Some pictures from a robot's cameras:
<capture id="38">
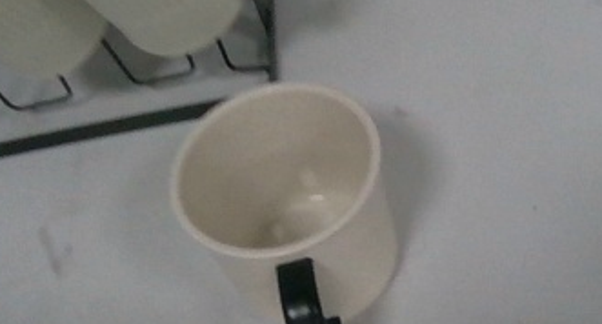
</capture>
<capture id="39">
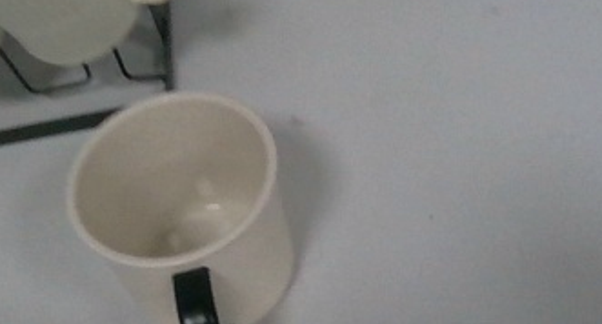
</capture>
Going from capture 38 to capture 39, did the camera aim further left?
no
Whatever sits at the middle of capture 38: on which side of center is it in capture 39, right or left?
left
